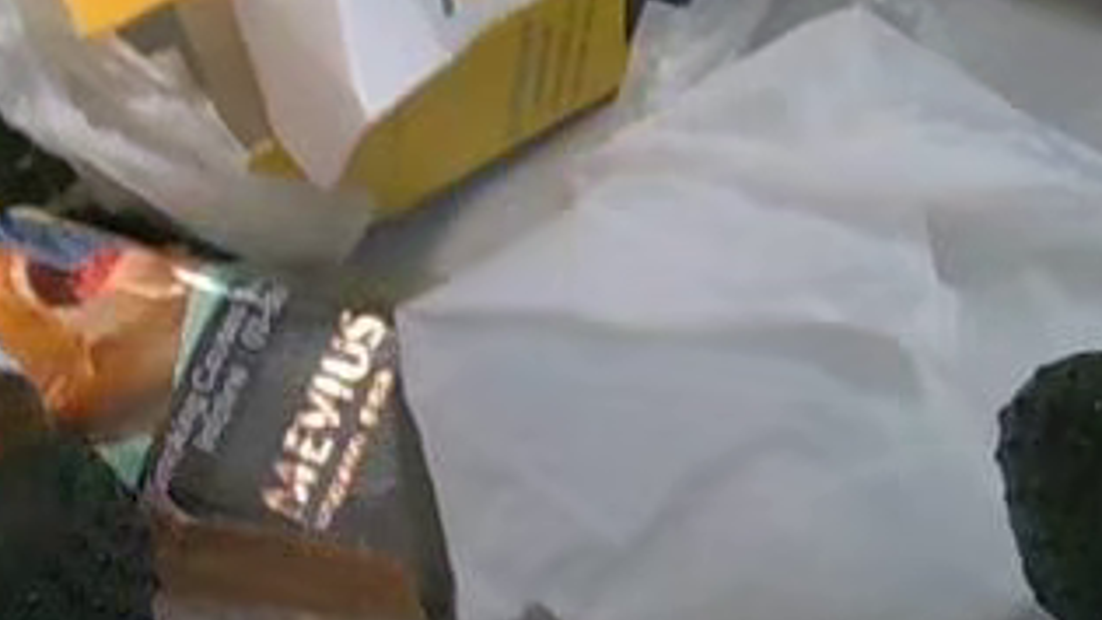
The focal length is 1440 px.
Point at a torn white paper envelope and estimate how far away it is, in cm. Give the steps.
Location: (704, 408)
Edge pixels: (536, 605), (1083, 152)
Apparent size = sqrt((1083 - 536)^2 + (605 - 152)^2) = 710 px
Actual size: about 8.0 cm
Depth = focal length * actual size / apparent size = 1440 * 8.0 / 710 = 16.2 cm
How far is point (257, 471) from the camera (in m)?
0.164
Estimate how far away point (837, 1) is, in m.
0.189
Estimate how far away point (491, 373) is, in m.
0.156
